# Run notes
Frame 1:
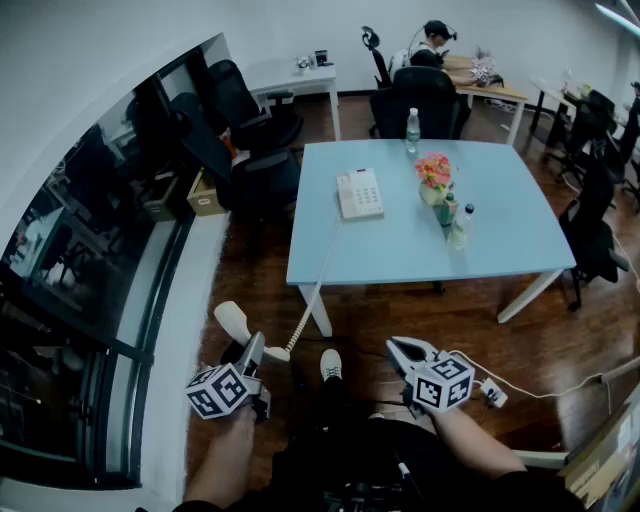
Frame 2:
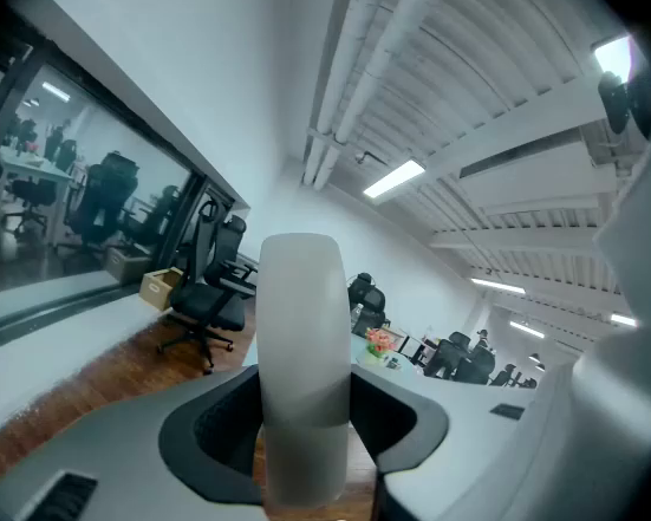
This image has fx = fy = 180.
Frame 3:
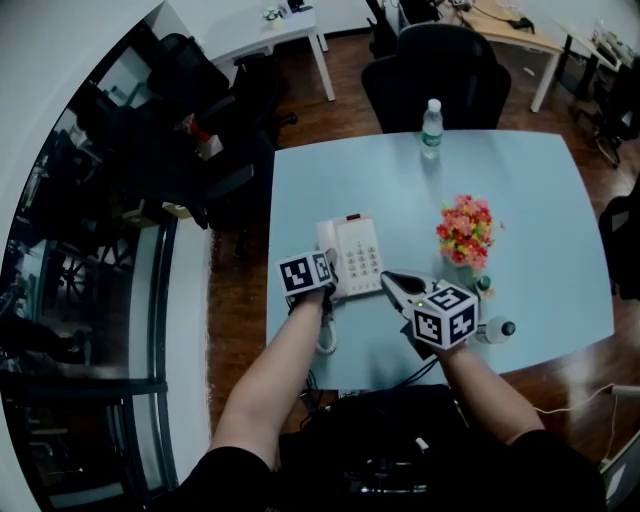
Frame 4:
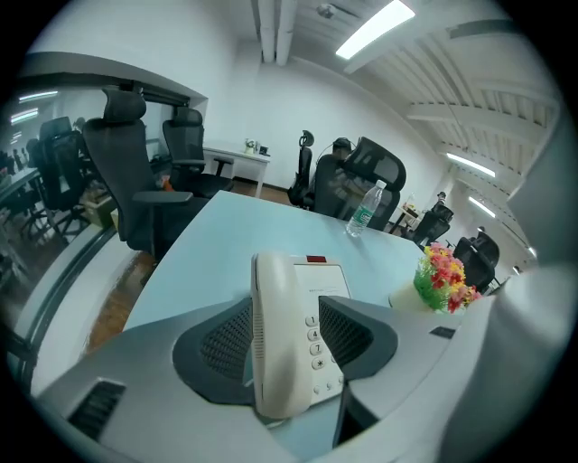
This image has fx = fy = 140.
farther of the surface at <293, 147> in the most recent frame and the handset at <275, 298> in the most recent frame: surface at <293, 147> in the most recent frame
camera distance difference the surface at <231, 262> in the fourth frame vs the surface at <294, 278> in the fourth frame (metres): 0.06
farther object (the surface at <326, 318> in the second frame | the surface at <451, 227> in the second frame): surface at <451, 227> in the second frame
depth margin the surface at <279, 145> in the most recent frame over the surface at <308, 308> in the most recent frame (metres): 2.11
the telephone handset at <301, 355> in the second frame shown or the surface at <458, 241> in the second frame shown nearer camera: telephone handset at <301, 355> in the second frame shown
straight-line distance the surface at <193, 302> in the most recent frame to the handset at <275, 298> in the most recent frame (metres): 0.13
